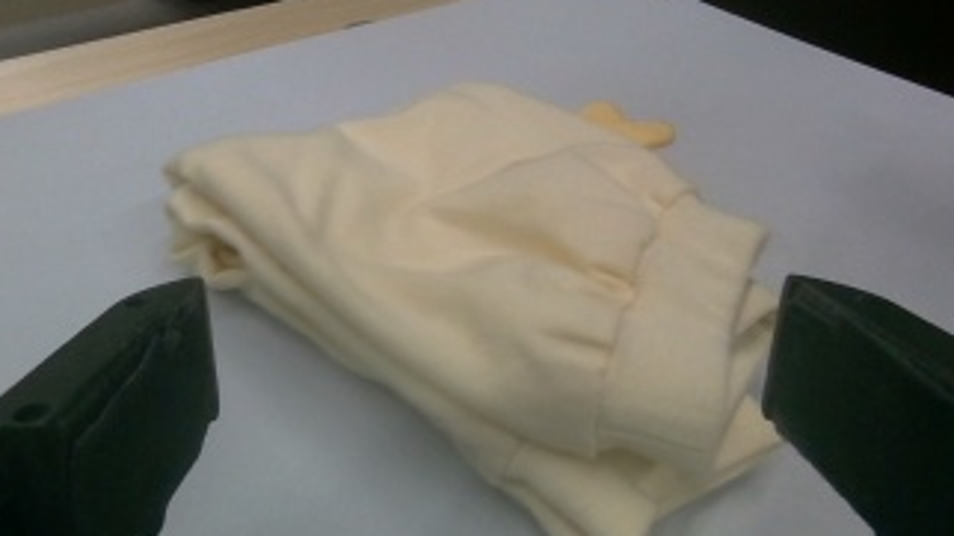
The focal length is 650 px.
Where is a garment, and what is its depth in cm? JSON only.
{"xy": [493, 279], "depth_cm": 18.3}
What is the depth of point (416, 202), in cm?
23.7
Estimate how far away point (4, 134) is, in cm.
29.1
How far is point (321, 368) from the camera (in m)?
0.216
